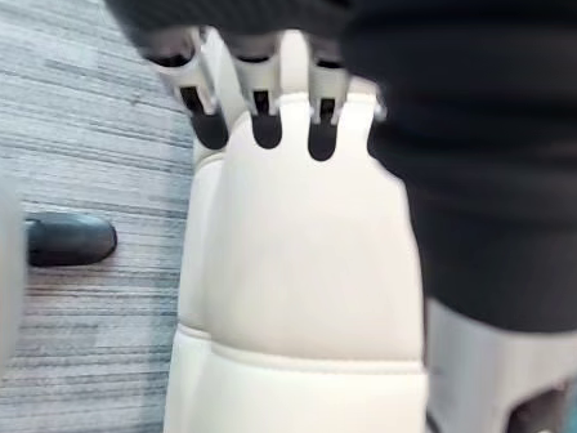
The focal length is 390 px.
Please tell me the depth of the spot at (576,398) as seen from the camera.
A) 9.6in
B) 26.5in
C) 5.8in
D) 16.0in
A
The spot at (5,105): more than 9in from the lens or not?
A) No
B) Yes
B
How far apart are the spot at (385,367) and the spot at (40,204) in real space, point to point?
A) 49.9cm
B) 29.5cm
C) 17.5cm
A
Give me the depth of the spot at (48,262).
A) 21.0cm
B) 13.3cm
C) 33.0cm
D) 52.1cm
D
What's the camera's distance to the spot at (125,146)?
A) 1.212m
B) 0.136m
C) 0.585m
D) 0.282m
C
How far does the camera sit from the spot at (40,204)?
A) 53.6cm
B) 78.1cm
A
